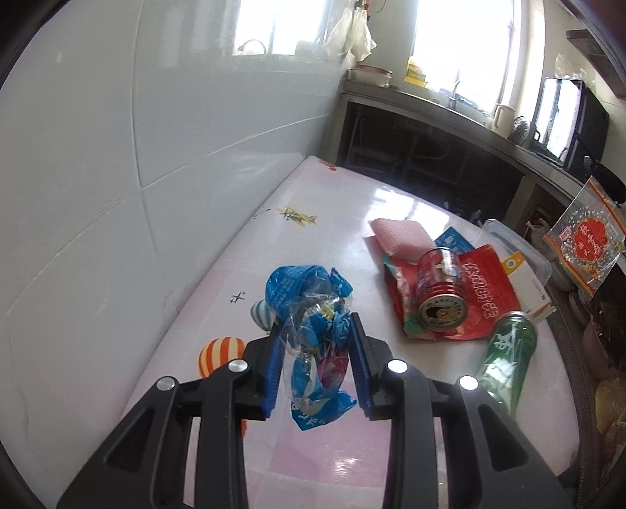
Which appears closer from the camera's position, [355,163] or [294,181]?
[294,181]

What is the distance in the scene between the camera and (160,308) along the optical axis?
0.242 meters

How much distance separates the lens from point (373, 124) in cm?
140.0

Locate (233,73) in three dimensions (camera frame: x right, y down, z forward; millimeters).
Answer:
(-110, -265, 244)

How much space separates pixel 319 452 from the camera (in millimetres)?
146

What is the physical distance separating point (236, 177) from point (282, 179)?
9.36 inches

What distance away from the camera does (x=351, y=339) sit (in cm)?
10.1

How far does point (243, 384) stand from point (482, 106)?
206.8 cm

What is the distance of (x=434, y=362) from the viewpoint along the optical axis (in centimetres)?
22.5

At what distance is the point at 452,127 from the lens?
924 millimetres

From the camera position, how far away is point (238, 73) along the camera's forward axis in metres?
0.254

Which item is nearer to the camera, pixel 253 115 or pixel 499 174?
pixel 253 115

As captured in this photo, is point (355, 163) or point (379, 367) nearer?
point (379, 367)

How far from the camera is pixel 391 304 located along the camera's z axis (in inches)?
11.21

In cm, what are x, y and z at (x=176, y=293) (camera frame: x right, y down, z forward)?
(-17.1, 3.6, 26.9)

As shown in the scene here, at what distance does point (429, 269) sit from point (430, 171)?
4.646ft
